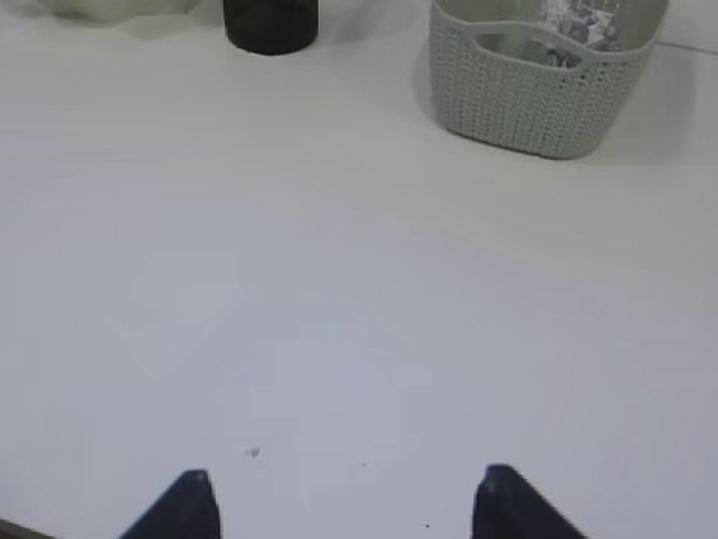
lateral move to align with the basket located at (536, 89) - Right 0.137 meters
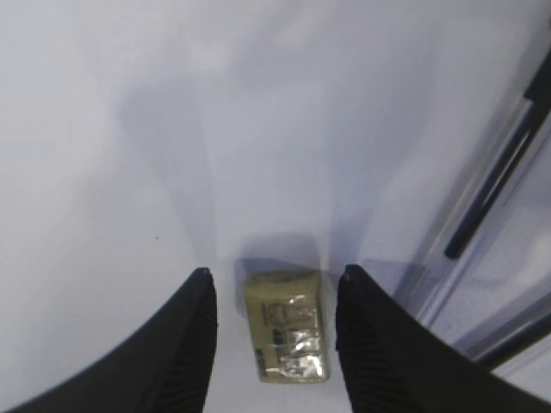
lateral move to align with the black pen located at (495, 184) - Right 0.058 meters
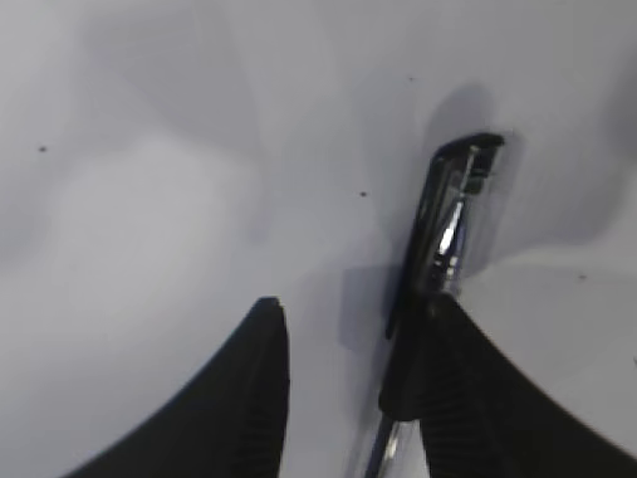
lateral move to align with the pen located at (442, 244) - Right 0.020 meters
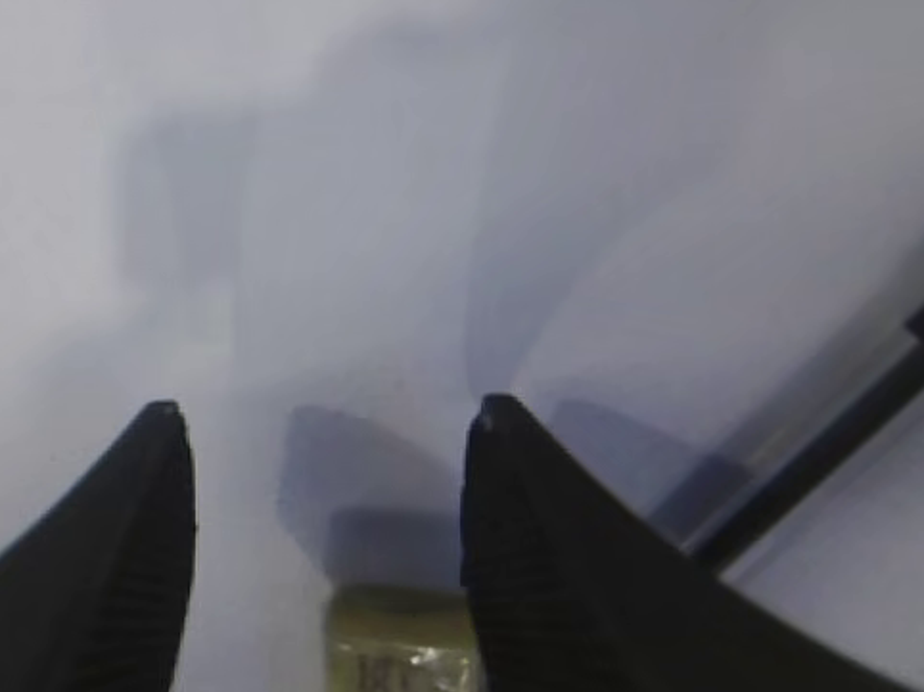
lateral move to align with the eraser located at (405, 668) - Right 0.012 meters
